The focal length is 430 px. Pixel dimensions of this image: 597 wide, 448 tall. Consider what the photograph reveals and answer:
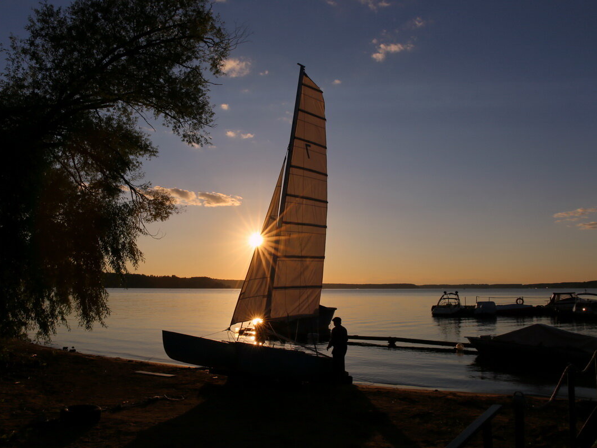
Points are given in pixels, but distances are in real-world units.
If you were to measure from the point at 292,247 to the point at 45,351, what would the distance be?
15371mm

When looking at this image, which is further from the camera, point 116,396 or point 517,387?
point 517,387

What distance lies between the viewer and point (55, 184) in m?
11.9

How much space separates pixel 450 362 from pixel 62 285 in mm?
22927

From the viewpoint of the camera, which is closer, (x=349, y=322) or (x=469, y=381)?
(x=469, y=381)

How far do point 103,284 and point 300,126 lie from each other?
31.6 ft

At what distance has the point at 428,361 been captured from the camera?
27.3m

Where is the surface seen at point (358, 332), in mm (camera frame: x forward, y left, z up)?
(48915, -6890, -12479)

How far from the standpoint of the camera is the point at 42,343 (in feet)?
117

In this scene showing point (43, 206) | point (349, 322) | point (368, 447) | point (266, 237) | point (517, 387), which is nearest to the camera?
point (368, 447)

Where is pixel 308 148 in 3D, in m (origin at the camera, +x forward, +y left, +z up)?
(18.07, -0.41, 3.18)

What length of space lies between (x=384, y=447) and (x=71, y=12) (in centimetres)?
1417

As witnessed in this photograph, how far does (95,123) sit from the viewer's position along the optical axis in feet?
43.9

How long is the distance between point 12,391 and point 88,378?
11.9 ft

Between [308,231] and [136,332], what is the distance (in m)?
36.1

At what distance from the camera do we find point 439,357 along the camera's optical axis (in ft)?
94.3

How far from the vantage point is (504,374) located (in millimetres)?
22845

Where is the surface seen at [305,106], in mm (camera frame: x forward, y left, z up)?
(18249, -321, 4994)

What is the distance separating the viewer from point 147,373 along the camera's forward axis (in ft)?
58.5

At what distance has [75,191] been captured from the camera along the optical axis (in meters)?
12.5

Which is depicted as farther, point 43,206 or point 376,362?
point 376,362

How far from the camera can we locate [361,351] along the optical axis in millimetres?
31457

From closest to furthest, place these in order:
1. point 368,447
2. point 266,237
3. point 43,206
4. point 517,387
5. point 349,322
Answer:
point 368,447
point 43,206
point 266,237
point 517,387
point 349,322
